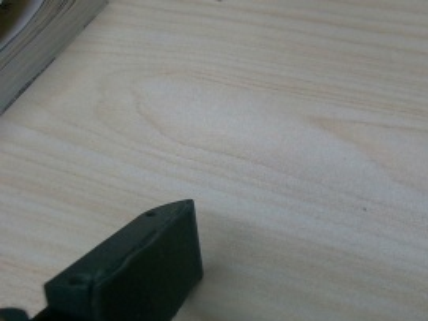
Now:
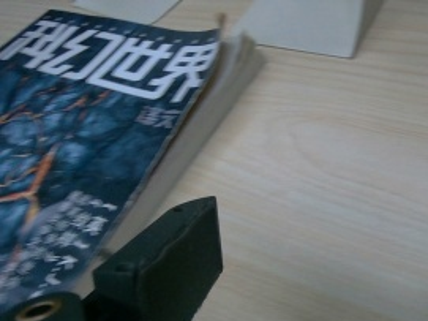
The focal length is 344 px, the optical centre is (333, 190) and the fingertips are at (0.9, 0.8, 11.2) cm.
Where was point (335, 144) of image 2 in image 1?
[189, 104]
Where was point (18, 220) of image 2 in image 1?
out of view
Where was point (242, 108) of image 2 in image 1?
[68, 60]
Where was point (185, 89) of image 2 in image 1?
out of view
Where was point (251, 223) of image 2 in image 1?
[64, 211]
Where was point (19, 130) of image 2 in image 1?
out of view
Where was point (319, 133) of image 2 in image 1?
[170, 91]
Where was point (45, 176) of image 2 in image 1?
out of view
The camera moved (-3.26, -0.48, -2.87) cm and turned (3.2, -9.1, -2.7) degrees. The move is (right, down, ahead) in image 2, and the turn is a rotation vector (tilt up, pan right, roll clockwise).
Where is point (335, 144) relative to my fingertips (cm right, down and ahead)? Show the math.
Match in image 1: (189, 104)
Lens distortion: small
With the camera's turn undone = (189, 104) rotated by (-3.2, 9.1, 2.7) degrees = (254, 123)
Shift in x = 254 - 335 = -81 px
Pixels from centre = 254 - 333 = -79 px
Depth = (focal length × move right - pixels from centre × move ahead) / shift = (344 × (-3.26) - (-79) × (-2.87)) / (-81) = (-1121.44 - 226.73) / (-81) = -1348.17 / (-81) = 16.6 cm
Right of the camera = (x - centre x) × depth / focal length = (335 - 333) × 16.6 / 344 = 0.1 cm
Down from the camera = (y - centre y) × depth / focal length = (144 - 190) × 16.6 / 344 = -2.2 cm
Offset = (right, down, depth) - fingertips = (0.1, -2.2, 16.6) - (0.9, 0.8, 11.2) = (-0.8, -3.0, 5.4) cm
If I closed now, would that point be between the fingertips? no
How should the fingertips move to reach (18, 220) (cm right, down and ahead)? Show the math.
Match in image 1: out of view, so can't triangulate
Estimated depth ≈ 15.3 cm
Right of the camera ≈ -14.2 cm
Down from the camera ≈ 1.3 cm
Offset = (right, down, depth) - fingertips = (-14.2, 1.3, 15.3) - (0.9, 0.8, 11.2) = (-15.1, 0.5, 4.1) cm
If I closed now, would that point be between the fingertips? no
